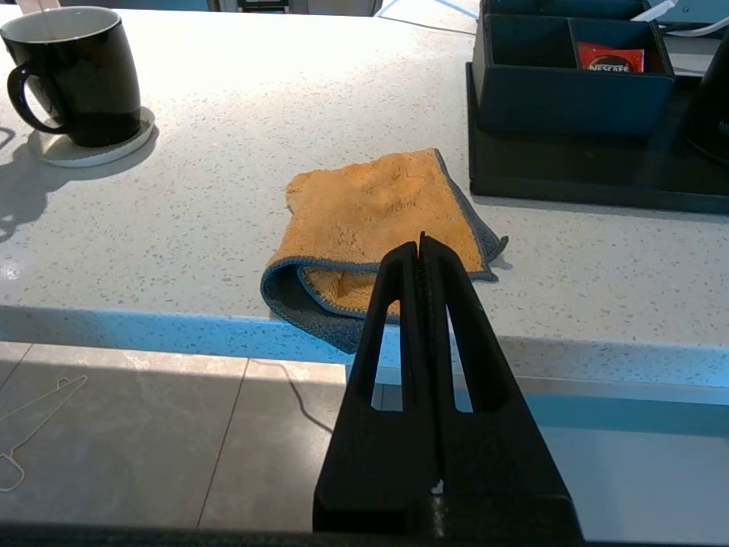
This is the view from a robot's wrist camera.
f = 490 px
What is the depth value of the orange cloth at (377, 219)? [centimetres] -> approx. 32.6 centimetres
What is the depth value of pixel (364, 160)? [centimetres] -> approx. 41.7 centimetres
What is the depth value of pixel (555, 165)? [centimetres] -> approx. 40.6 centimetres
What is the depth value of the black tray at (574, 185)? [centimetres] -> approx. 35.9 centimetres
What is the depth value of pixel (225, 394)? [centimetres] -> approx. 124.4 centimetres
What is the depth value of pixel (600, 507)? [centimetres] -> approx. 104.6 centimetres
